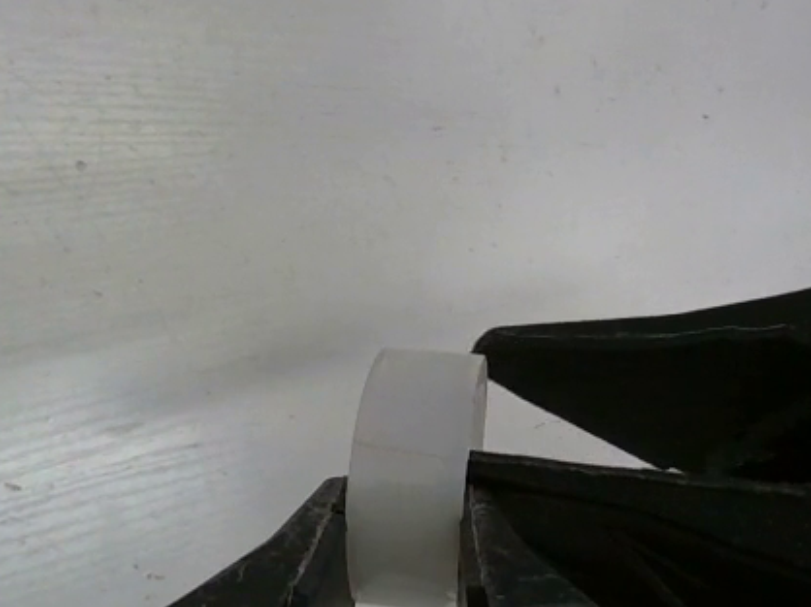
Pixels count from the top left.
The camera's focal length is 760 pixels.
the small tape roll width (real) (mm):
20
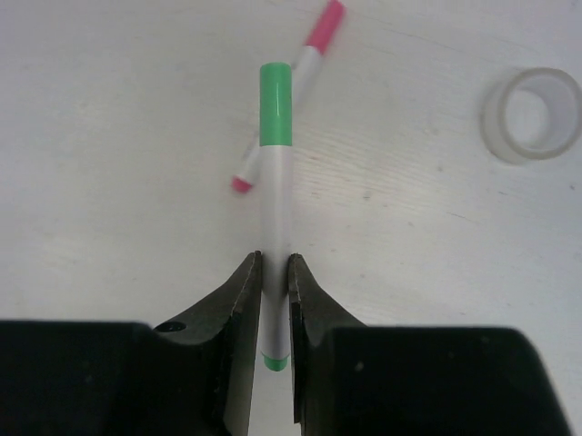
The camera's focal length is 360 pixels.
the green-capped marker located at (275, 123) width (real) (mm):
11
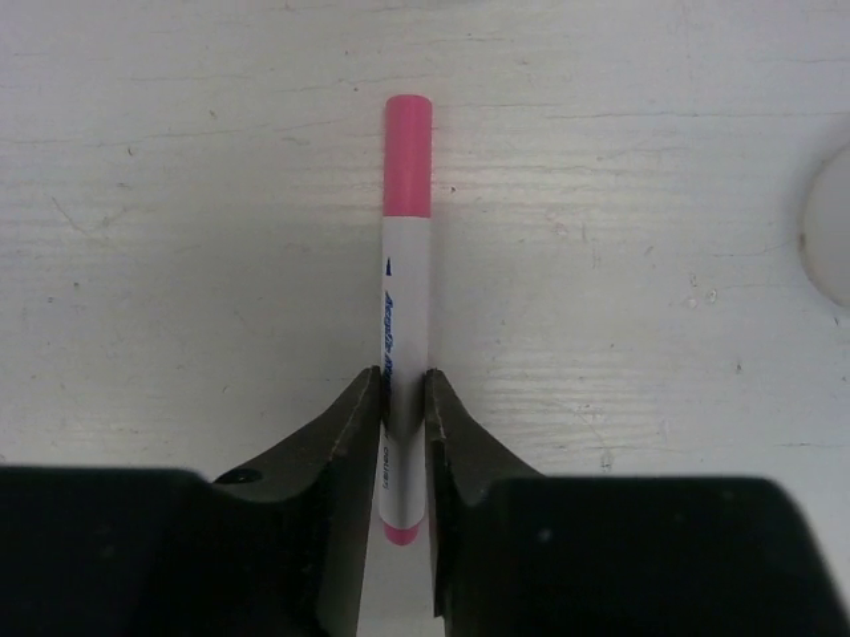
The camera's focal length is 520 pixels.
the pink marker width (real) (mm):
12
